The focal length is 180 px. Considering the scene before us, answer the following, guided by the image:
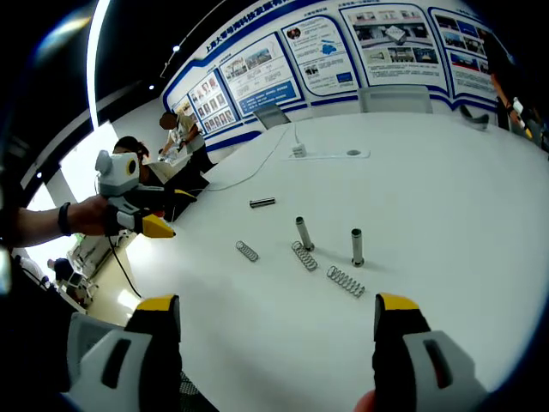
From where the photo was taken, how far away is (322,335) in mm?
155

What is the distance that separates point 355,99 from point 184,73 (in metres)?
3.167

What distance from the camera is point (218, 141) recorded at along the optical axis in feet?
10.855

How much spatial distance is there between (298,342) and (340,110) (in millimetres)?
2290

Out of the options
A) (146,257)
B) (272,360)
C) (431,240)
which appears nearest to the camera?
(272,360)

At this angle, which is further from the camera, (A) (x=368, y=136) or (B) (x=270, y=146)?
(B) (x=270, y=146)

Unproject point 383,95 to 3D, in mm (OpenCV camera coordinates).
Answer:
(565, -631, 700)

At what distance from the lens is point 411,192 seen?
10.28 inches

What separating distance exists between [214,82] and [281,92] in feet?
4.272

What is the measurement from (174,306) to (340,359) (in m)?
0.158

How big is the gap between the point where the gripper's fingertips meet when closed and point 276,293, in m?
0.103

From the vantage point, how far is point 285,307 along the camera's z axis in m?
0.198

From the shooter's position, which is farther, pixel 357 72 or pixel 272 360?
pixel 357 72

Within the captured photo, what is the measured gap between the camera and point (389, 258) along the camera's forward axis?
0.635ft

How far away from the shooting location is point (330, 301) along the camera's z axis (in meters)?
0.184

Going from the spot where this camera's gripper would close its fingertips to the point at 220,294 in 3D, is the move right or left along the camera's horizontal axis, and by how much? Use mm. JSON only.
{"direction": "left", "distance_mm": 91}

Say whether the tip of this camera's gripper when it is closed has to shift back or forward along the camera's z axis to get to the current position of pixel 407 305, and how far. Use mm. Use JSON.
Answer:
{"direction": "back", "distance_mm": 53}

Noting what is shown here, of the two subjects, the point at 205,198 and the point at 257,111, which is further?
the point at 257,111

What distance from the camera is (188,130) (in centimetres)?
187.6

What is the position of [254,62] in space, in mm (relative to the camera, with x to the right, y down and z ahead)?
(-329, -2072, 1832)

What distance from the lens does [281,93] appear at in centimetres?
204.0

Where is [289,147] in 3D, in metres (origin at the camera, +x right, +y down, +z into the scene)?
(0.044, -0.255, 0.673)

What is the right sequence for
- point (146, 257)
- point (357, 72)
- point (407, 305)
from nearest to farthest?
point (407, 305) → point (146, 257) → point (357, 72)

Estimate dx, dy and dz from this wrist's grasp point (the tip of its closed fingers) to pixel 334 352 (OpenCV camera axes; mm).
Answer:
(52, 79, 10)

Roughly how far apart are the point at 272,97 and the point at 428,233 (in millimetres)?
2568

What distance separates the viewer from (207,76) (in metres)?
2.295

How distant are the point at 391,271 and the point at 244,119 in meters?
3.030
